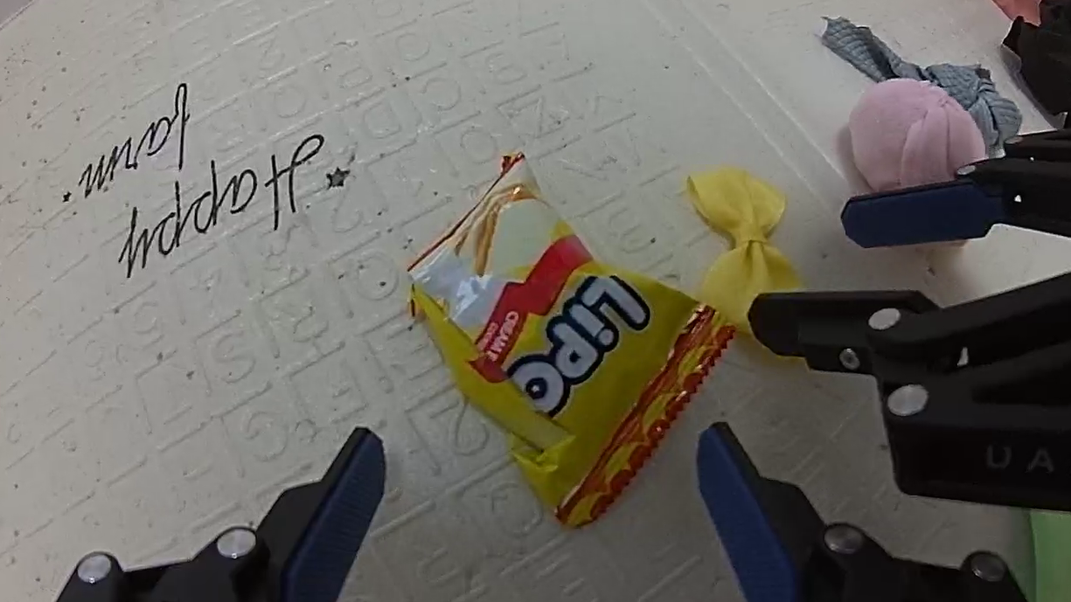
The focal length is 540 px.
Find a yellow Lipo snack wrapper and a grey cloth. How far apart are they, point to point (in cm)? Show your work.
Yellow Lipo snack wrapper: pixel (583, 356), depth: about 12.1 cm
Grey cloth: pixel (855, 44), depth: about 21.7 cm
Gap in the image plane: about 20.8 cm
Depth gap = 21.7 - 12.1 = 9.6 cm
Distance = sqrt(gap in the image plane^2 + depth gap^2) = sqrt(20.8^2 + 9.6^2) = 22.9 cm
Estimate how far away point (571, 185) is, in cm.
16.7
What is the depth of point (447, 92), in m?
0.180
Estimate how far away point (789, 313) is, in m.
0.125
